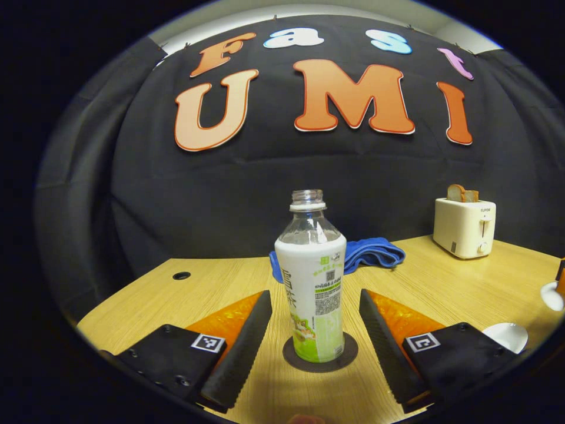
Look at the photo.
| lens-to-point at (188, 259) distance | 0.596 meters |
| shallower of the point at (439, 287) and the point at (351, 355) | the point at (351, 355) |
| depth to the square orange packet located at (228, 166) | not visible |
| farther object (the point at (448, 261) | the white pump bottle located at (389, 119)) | no white pump bottle in view |
